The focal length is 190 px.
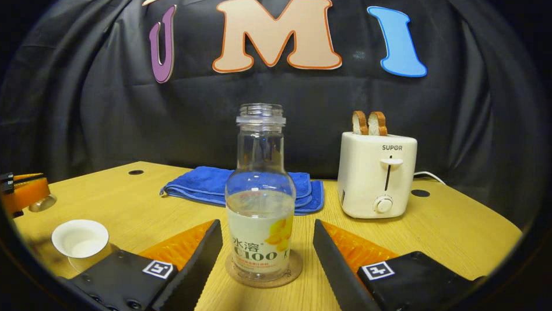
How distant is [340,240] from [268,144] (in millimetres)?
94

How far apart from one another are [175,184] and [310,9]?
0.67m

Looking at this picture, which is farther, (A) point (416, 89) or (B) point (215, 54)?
(B) point (215, 54)

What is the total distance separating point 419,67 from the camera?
0.37 metres

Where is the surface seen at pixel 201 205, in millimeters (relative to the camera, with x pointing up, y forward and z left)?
(-119, 348, 151)

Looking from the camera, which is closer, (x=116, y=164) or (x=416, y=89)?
(x=416, y=89)

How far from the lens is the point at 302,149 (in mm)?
508

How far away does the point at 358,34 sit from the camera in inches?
15.04

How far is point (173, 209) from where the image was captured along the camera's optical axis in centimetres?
31.3

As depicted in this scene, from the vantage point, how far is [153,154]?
0.62 meters

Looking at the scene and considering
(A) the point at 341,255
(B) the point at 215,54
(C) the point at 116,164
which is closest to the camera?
(A) the point at 341,255

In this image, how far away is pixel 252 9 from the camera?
40.4 centimetres

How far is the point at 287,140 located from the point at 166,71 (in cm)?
49.9

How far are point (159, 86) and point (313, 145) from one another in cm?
58.1

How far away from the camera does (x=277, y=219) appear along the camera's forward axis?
13.1cm

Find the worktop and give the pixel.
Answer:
[446,233]

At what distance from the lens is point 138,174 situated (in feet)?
1.64

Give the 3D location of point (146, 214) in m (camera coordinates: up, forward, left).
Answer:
(-0.133, 0.275, 0.246)
